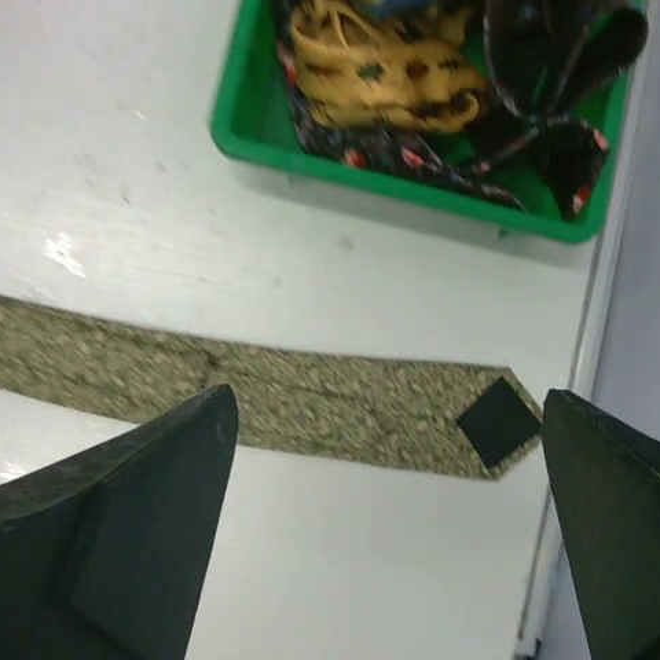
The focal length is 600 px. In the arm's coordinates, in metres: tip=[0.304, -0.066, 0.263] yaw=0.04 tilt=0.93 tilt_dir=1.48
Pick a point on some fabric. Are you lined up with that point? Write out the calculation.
Fabric: at (369, 411)
Where the gripper would land, going straight down: (327, 373)
Offset right in the image ~ 0.029 m
Offset up in the image ~ -0.026 m
Image right, in the arm's axes = (cos(yaw), sin(yaw)) = (cos(0.04), sin(0.04)) = (0.999, 0.040)
Image up, in the arm's axes = (-sin(yaw), cos(yaw)) = (-0.040, 0.999)
Move = offset right * image right + offset up * image up = 0.029 * (0.999, 0.040) + (-0.026) * (-0.040, 0.999) = (0.030, -0.025) m
Target = tip + move = (0.304, -0.066) + (0.030, -0.025) = (0.334, -0.091) m
Length of the move = sqrt(0.030**2 + (-0.025)**2) = 0.039 m
Lined up (within 0.02 m)? 0.039 >= 0.02, so no
